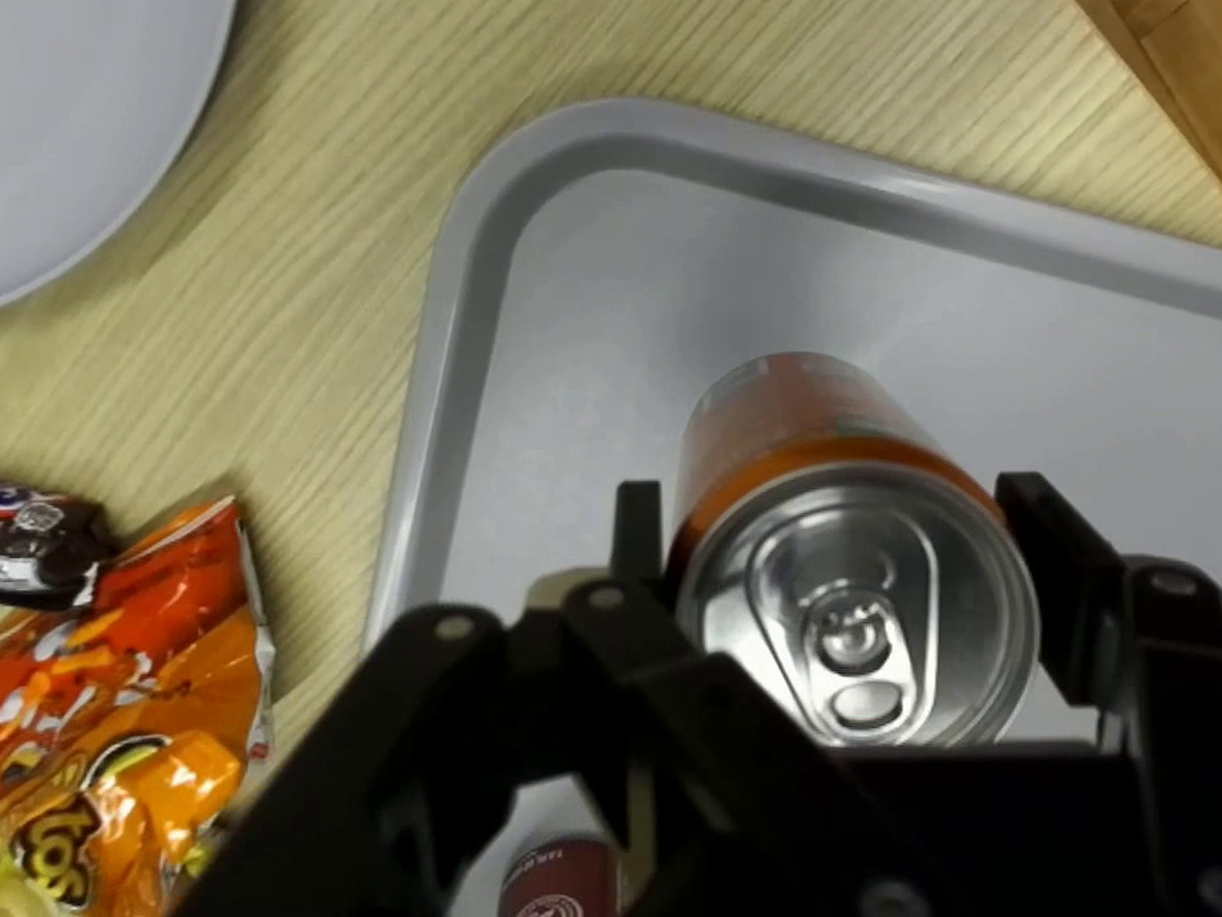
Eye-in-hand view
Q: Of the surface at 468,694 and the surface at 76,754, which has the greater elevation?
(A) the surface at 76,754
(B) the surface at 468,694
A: (B) the surface at 468,694
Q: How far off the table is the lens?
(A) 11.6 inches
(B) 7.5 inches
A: (A) 11.6 inches
